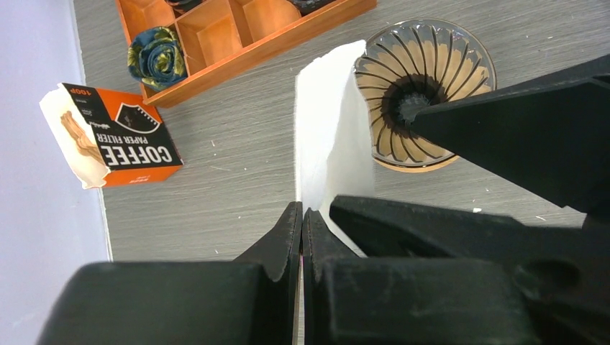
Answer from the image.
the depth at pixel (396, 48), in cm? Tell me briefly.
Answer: The camera is separated from pixel (396, 48) by 24.7 cm.
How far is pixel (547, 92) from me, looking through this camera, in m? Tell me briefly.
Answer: From the lens, pixel (547, 92) is about 0.106 m away.
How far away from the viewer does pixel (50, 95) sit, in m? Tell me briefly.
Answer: Relative to the camera, pixel (50, 95) sits at a depth of 0.393 m.
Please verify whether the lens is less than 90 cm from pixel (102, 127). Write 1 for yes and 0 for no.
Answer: 1
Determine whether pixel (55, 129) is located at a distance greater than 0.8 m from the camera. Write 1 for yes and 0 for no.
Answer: 0
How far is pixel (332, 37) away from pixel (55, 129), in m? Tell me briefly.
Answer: distance from pixel (332, 37) to pixel (55, 129) is roughly 0.377 m
